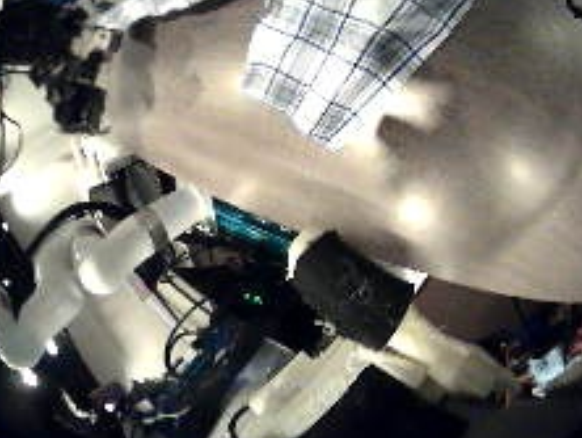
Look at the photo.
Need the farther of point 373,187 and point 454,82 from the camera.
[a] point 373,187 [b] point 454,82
a
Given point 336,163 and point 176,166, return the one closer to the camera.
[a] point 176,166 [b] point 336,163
b
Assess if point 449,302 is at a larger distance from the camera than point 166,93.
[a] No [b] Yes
b
